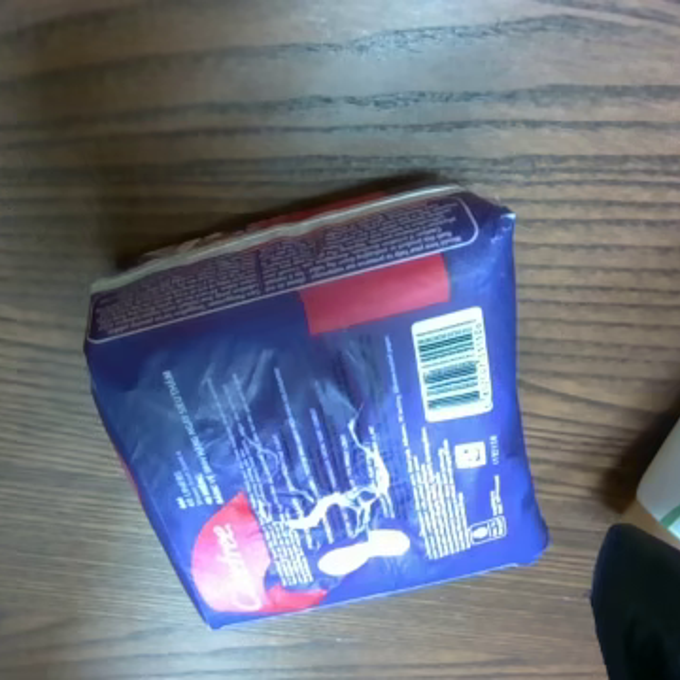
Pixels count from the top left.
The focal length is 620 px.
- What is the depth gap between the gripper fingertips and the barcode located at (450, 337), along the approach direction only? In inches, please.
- 2.9 inches
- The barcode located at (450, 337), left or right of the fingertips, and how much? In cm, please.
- right 5.0 centimetres
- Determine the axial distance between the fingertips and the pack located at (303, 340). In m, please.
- 0.074 metres
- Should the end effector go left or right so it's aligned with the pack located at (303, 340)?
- right
